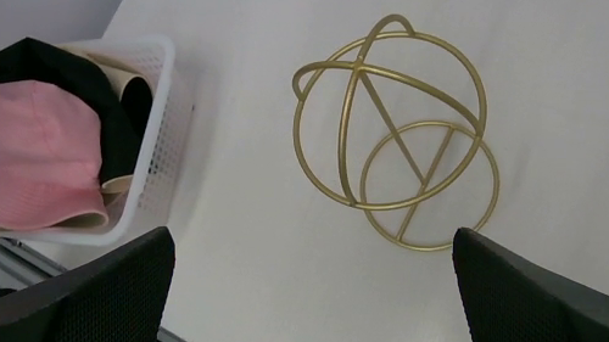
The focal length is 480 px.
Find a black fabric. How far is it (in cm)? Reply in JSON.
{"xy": [29, 59], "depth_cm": 55.4}
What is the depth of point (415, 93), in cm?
54.3
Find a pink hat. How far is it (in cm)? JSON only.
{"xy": [11, 150], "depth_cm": 51.4}
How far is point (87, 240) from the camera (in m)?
0.53
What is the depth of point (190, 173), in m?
0.63
